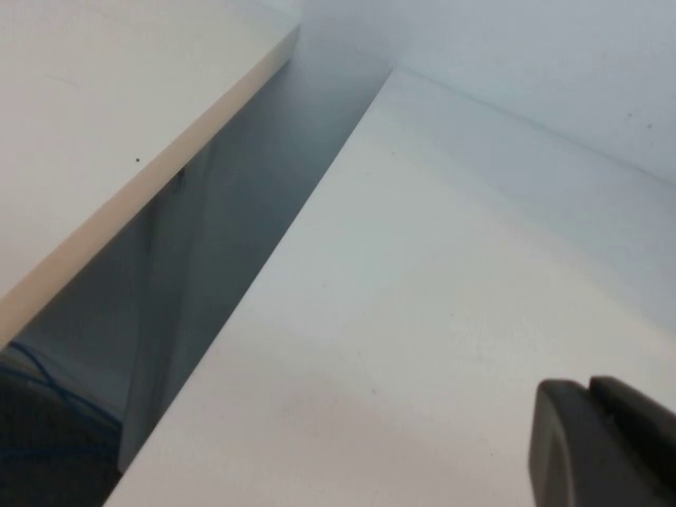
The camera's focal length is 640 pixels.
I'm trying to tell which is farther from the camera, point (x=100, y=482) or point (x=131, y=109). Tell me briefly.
Point (x=100, y=482) is farther.

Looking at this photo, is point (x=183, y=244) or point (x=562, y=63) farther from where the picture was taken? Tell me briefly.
Point (x=183, y=244) sits farther back.

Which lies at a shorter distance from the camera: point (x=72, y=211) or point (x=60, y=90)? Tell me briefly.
Point (x=72, y=211) sits closer.

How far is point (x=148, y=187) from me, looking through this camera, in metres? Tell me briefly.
Point (x=148, y=187) sits about 0.379 m away.

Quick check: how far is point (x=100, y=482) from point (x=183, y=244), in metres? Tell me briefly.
0.575 m or so.

